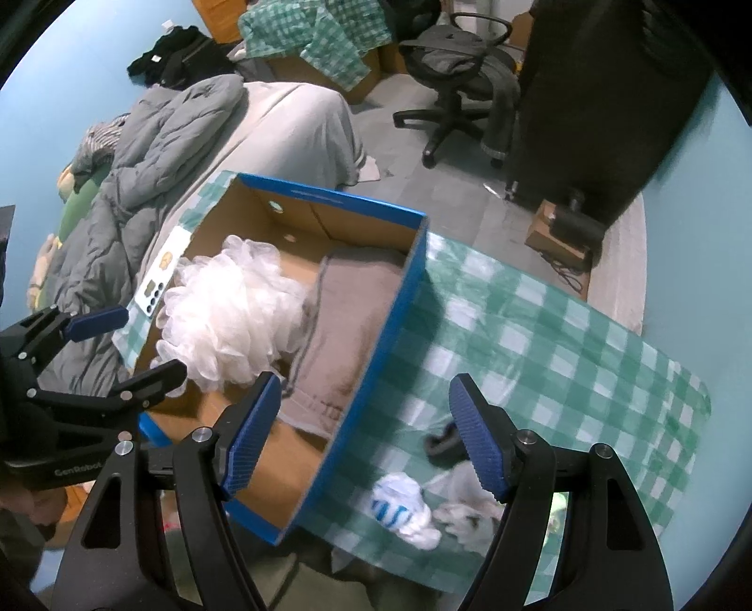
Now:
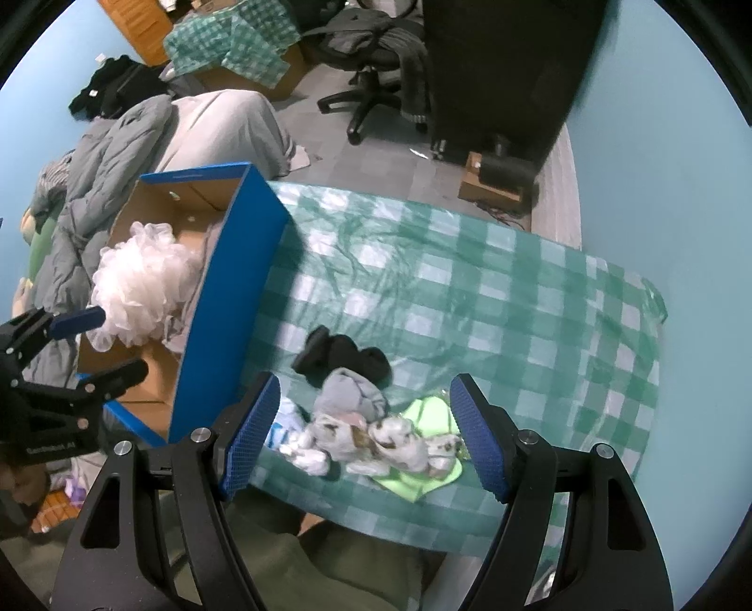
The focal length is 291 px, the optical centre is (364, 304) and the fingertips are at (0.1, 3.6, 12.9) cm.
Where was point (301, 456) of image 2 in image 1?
[419, 535]
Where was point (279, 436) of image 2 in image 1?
[403, 518]
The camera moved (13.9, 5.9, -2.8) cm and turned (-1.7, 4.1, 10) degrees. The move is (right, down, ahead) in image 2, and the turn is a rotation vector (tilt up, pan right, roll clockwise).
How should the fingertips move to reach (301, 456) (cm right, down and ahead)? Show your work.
Match in image 1: (419, 535)
Lens distortion: too large to triangulate
Depth by eye ≈ 25.4 cm
Right of the camera ≈ -6.1 cm
Down from the camera ≈ 15.0 cm
Offset = (right, down, depth) − fingertips = (-6.1, 15.0, 25.4) − (0.1, 3.6, 12.9) = (-6.2, 11.4, 12.5) cm
Between the fingers? no
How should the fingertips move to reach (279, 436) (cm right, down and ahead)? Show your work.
Match in image 1: (403, 518)
Lens distortion: too large to triangulate
Depth by eye ≈ 25.6 cm
Right of the camera ≈ -8.3 cm
Down from the camera ≈ 13.0 cm
Offset = (right, down, depth) − fingertips = (-8.3, 13.0, 25.6) − (0.1, 3.6, 12.9) = (-8.4, 9.4, 12.7) cm
Between the fingers? no
